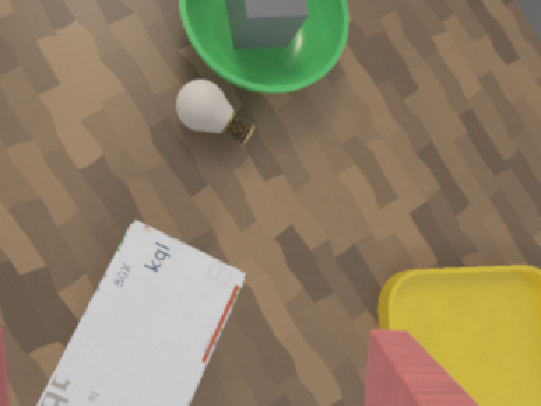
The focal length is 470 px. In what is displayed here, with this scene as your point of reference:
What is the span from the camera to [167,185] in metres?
0.255

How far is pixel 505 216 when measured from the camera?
315mm

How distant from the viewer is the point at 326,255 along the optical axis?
0.902 ft

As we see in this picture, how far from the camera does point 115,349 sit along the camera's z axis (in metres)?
0.144

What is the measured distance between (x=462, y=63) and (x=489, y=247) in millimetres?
122

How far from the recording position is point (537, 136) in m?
0.334

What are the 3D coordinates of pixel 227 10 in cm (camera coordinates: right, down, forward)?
(-2.5, -11.1, 27.7)

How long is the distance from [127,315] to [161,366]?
19 mm

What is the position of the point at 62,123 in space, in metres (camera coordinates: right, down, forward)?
(-0.110, -0.042, 0.245)

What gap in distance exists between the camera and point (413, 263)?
11.42 inches

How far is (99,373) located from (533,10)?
1785mm

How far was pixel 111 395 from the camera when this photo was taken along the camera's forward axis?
14.2 cm

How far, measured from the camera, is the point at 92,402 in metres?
0.140
